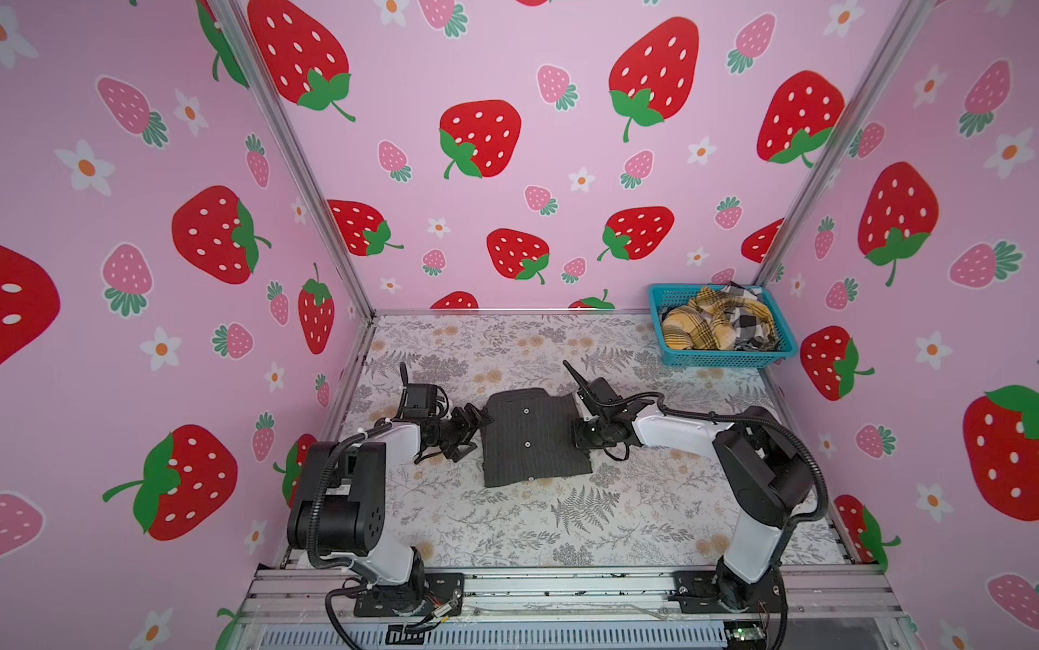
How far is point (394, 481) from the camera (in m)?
0.896
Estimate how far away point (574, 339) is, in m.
1.170
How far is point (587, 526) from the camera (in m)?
0.835
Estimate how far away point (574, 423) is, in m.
0.860
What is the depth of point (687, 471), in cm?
91.3
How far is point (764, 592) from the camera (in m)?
0.752
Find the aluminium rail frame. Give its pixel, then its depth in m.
(281, 595), 0.766 m
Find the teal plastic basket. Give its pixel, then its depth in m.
(663, 297), 1.179 m
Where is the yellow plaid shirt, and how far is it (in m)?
(708, 320), 1.081 m
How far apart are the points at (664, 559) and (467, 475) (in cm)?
45.1
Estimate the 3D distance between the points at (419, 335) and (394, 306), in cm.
14.9
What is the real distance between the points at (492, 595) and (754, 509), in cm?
52.2
